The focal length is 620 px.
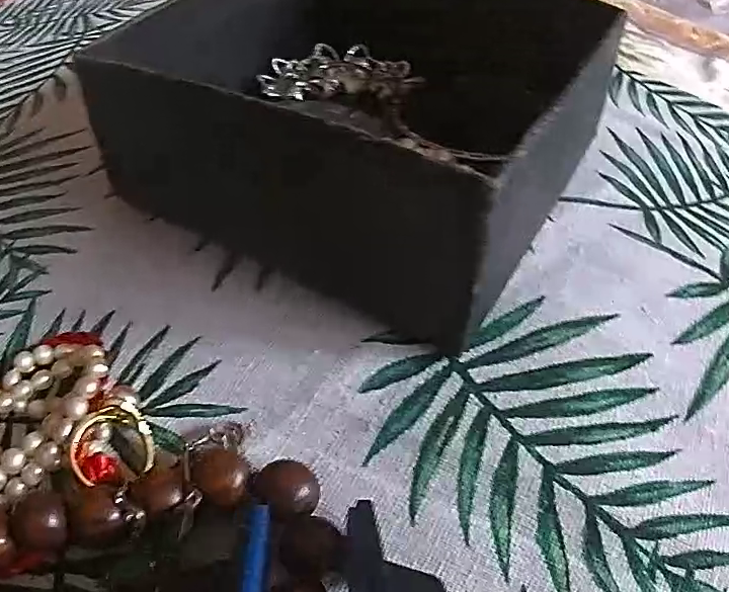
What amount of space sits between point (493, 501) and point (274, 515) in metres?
0.048

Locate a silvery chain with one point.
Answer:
[334, 77]

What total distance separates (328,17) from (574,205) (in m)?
0.126

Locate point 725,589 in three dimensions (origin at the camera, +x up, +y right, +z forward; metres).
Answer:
(-0.063, 0.085, 0.113)

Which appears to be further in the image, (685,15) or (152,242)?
(685,15)

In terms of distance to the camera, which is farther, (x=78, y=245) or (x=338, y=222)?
(x=78, y=245)

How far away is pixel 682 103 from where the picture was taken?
0.254 m

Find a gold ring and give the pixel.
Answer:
[108,440]

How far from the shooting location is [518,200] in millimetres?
133

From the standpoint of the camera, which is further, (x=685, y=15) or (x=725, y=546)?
(x=685, y=15)

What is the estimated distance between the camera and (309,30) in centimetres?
24.2

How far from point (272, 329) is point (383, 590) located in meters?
0.086

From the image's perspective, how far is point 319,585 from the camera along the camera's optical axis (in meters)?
0.108

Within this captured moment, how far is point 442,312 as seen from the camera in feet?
0.474

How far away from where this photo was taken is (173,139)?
0.155m

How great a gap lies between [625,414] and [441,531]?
5.7 centimetres

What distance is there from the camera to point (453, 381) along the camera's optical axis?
0.496 feet

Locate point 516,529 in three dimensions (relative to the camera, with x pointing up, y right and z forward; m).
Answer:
(-0.050, 0.034, 0.125)

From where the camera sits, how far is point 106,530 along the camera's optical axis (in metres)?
0.118
